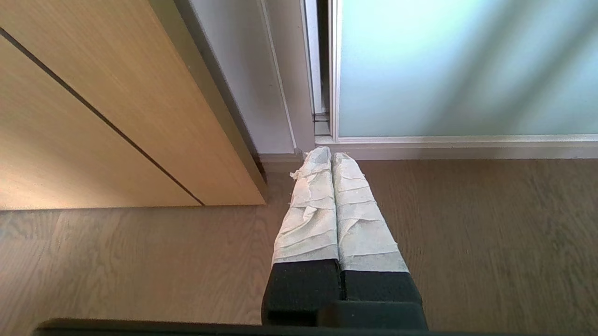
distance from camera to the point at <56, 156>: 19.9 inches
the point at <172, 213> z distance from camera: 29.3 inches
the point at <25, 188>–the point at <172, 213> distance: 11.4 inches
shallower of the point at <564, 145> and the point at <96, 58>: The point at <96, 58>
